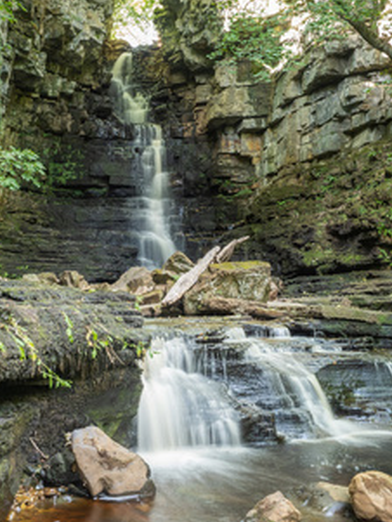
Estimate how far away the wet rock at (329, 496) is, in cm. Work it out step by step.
Edge pixels: (311, 497), (349, 497)
True span ~ 33.0 cm
Span in the image = 349 - 311 = 38 px
Focal length ~ 420 px
Depth = focal length * true span / span in the image = 420 * 33.0 / 38 = 364.7 cm
